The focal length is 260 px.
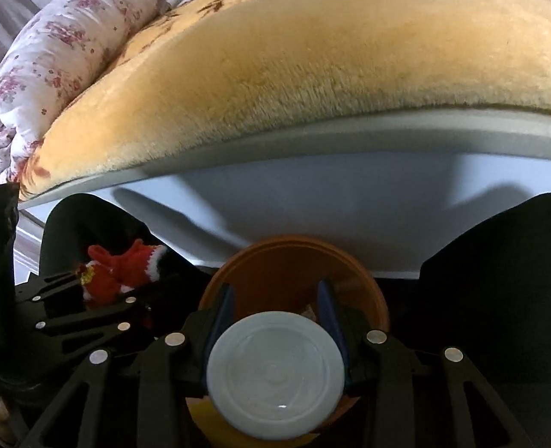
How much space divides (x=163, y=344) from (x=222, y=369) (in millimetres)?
21

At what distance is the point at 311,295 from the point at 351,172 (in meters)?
0.331

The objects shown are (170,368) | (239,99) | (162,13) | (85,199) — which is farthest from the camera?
(162,13)

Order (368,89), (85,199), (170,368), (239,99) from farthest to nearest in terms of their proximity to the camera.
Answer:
(85,199), (239,99), (368,89), (170,368)

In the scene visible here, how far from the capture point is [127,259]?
16.5 cm

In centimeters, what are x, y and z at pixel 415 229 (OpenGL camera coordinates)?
(15.8, -0.6, -26.6)

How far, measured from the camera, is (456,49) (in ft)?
0.252

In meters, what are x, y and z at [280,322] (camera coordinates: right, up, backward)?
(0.001, -0.031, -0.080)

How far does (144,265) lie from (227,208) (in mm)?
159

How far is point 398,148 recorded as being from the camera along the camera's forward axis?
147mm

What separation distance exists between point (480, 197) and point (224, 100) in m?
0.225

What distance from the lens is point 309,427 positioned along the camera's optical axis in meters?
0.061

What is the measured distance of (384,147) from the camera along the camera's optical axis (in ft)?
0.489

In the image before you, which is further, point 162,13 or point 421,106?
point 162,13

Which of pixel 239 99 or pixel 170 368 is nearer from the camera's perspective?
pixel 170 368

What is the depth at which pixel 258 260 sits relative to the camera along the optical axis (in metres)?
0.364

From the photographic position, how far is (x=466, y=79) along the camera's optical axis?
8.3 cm

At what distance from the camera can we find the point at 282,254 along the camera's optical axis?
14.23 inches

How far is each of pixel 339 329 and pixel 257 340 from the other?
29mm

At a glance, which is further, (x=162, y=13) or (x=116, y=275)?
(x=162, y=13)

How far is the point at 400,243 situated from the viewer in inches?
12.17

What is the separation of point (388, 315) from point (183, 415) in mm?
255

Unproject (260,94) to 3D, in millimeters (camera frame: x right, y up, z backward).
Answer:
(-8, 68, -128)
